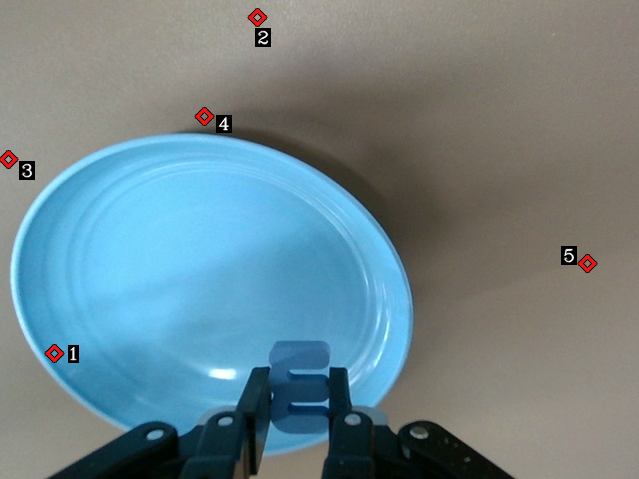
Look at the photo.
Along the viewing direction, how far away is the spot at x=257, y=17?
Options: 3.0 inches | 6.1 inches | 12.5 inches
6.1 inches
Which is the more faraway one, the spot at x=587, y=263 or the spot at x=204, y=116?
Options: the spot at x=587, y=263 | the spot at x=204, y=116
the spot at x=587, y=263
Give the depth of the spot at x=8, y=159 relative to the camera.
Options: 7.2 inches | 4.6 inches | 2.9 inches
7.2 inches
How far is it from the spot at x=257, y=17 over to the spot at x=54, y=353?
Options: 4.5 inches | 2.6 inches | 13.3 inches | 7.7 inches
7.7 inches
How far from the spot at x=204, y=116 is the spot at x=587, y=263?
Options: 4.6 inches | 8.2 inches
8.2 inches
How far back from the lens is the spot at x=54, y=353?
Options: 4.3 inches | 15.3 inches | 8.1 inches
8.1 inches
